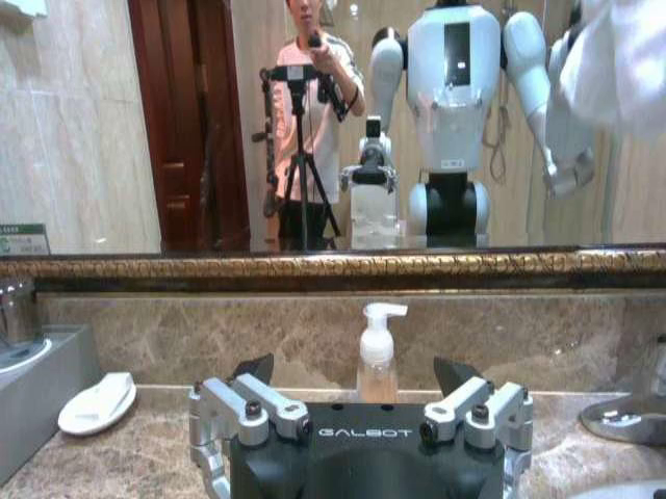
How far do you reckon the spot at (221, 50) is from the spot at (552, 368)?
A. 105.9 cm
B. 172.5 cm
B
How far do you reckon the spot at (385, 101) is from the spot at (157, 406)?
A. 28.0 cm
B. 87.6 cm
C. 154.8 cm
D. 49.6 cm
B
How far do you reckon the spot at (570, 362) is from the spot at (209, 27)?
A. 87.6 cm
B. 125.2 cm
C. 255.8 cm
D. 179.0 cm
D
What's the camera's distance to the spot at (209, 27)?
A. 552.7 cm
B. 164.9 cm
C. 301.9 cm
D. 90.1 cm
B
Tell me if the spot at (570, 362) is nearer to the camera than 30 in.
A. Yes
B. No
A
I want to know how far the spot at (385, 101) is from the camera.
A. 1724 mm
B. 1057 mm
B
